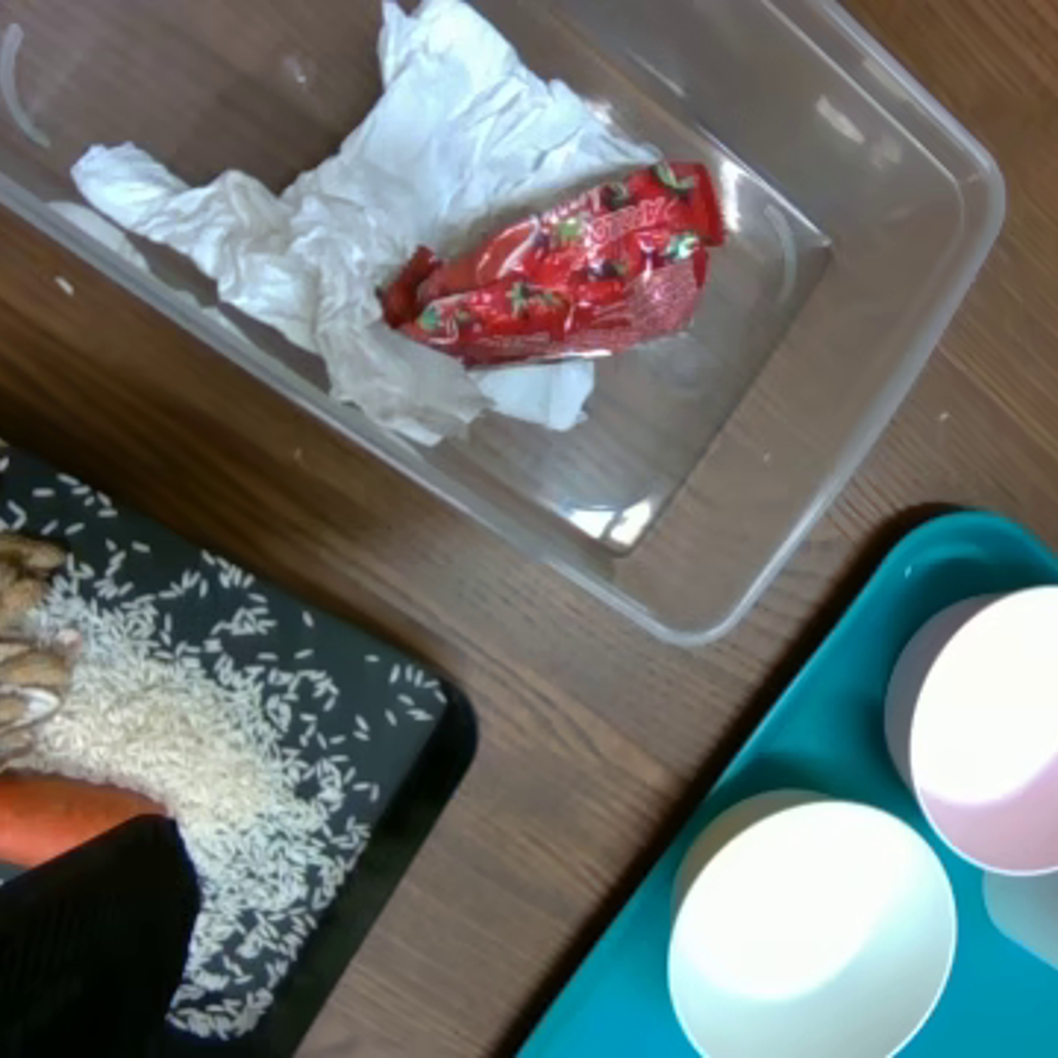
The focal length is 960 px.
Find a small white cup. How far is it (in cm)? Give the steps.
Position in the image: (812, 894)
Endpoints: (674, 924), (956, 924)
Apparent size = 956 - 674 = 282 px
Actual size ≈ 11.5 cm
Depth = focal length * actual size / apparent size = 960 * 11.5 / 282 = 39.1 cm
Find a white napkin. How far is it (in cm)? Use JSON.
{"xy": [480, 142], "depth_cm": 32.8}
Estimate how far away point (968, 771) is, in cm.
42.4
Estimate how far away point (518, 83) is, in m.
0.329
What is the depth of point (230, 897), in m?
0.360
